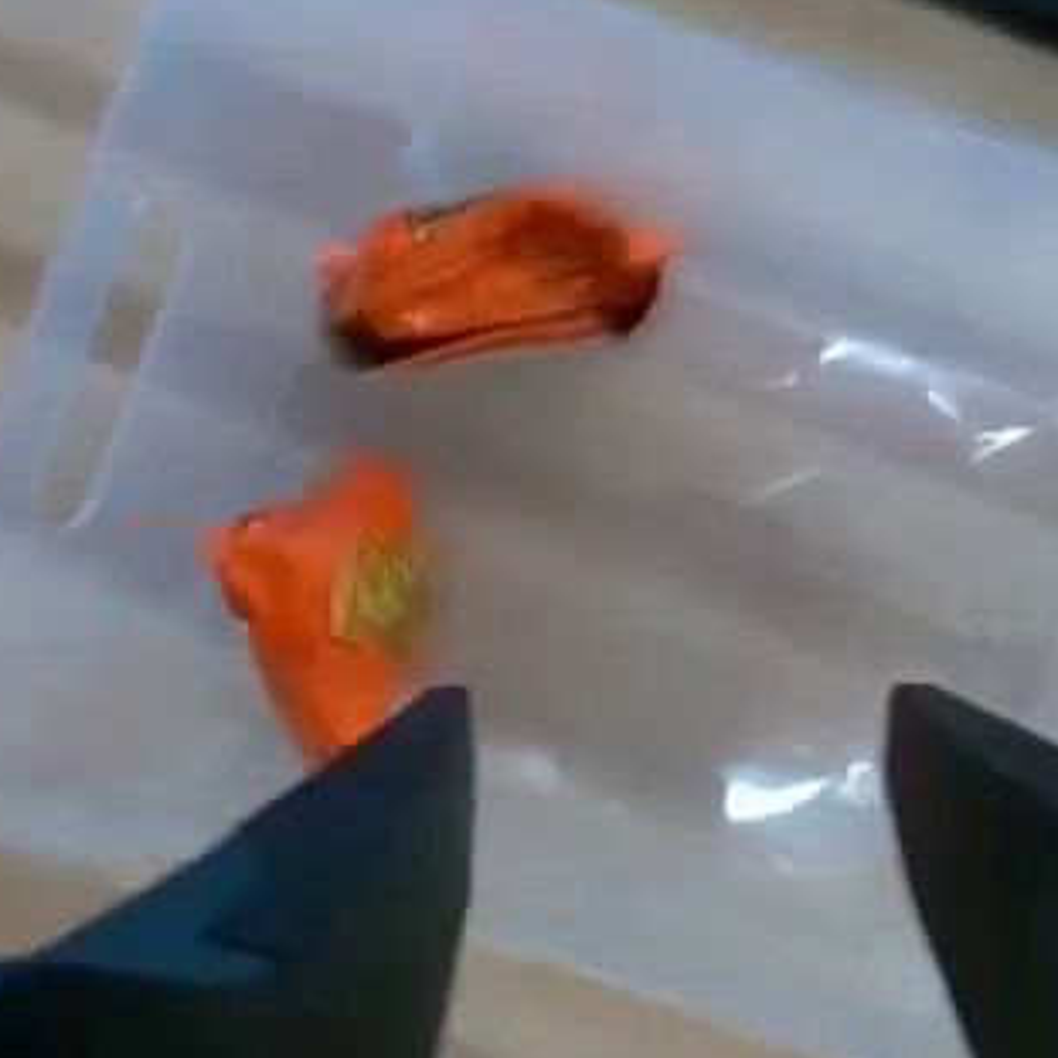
1cm of clearance, enough for the orange-wrapped candy at x=501, y=270? Write 1 for yes and 0 for no.
0
As seen in the photo, which lies farther from the camera: the orange-wrapped candy at x=501, y=270 or the orange wrapper at x=314, y=563?
The orange-wrapped candy is deeper.
Give an estimate of the overall length of the orange-wrapped candy at x=501, y=270. (Unit: centimeters)
Best guess, 6.5cm.
